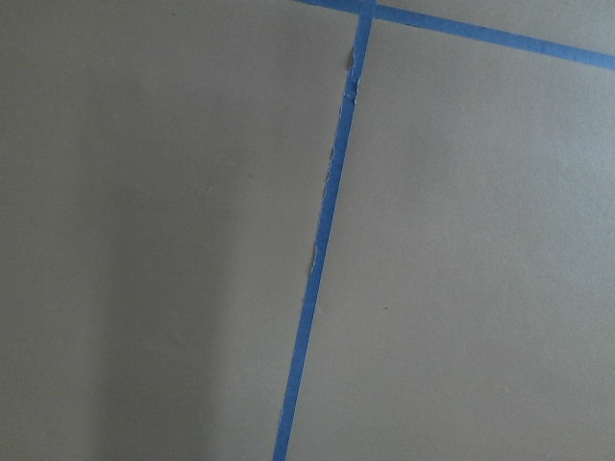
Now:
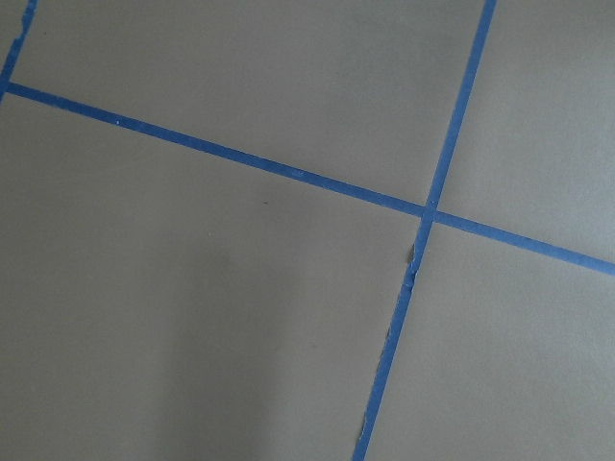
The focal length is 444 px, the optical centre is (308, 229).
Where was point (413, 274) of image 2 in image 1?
[355, 82]
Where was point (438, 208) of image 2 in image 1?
[378, 2]
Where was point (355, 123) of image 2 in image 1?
out of view
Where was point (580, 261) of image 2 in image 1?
[542, 49]
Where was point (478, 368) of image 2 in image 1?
[434, 181]
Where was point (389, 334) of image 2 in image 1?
[333, 154]
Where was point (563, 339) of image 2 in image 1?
[526, 139]
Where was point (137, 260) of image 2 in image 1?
[31, 100]
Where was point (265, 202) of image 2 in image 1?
[172, 13]
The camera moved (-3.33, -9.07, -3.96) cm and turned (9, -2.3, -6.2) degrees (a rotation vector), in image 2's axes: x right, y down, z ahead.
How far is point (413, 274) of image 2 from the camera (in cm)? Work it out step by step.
In image 1: (355, 82)
Lens distortion: small
With the camera's turn undone = (355, 82) rotated by (-9, 2.3, 6.2) degrees = (382, 162)
Parallax in y = 162 - 274 = -112 px
Pixels from centre = 162 - 229 = -67 px
Depth = (focal length · move down - pixels from centre · move ahead) / parallax = (444 · (-9.07) - (-67) · (-3.96)) / (-112) = (-4027.08 - 265.32) / (-112) = -4292.4 / (-112) = 38.3 cm
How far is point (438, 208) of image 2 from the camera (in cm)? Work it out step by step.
In image 1: (378, 2)
Lens distortion: small
With the camera's turn undone = (378, 2) rotated by (-9, 2.3, 6.2) degrees = (411, 92)
Parallax in y = 92 - 208 = -116 px
Pixels from centre = 92 - 229 = -137 px
Depth = (focal length · move down - pixels from centre · move ahead) / parallax = (444 · (-9.07) - (-137) · (-3.96)) / (-116) = (-4027.08 - 542.52) / (-116) = -4569.6 / (-116) = 39.4 cm
